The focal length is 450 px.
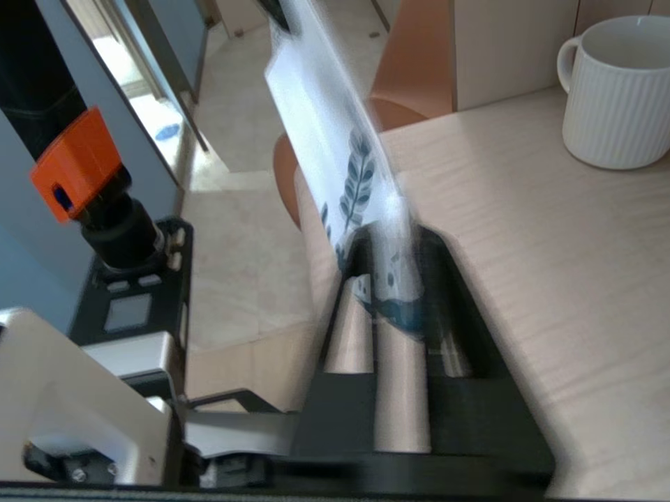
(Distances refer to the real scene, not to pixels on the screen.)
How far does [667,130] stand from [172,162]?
1763 mm

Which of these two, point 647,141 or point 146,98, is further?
point 146,98

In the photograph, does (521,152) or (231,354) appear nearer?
(521,152)

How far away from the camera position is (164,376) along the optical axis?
0.54m

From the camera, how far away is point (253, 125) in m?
2.15

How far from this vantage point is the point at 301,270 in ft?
4.73

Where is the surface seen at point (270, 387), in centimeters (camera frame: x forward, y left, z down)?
(118.3, 16.7, 35.6)

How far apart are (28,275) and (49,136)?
2.145 ft

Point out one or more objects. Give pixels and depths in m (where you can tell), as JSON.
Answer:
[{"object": "bag", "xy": [329, 132]}, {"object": "ribbed white mug", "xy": [628, 90], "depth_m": 0.326}]

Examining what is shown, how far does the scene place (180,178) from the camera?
1.84m

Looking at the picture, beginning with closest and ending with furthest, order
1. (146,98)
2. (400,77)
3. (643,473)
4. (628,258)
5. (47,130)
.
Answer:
(643,473) < (628,258) < (47,130) < (400,77) < (146,98)

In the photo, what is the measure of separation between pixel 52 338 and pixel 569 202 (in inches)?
17.08

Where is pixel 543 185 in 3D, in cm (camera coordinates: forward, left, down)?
(39.0, -18.6, -5.9)

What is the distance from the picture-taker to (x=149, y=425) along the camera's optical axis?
0.47m

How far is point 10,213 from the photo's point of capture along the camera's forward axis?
3.007ft

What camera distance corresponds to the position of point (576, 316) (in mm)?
302

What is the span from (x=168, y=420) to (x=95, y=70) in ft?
4.29

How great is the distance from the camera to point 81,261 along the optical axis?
1.08 meters
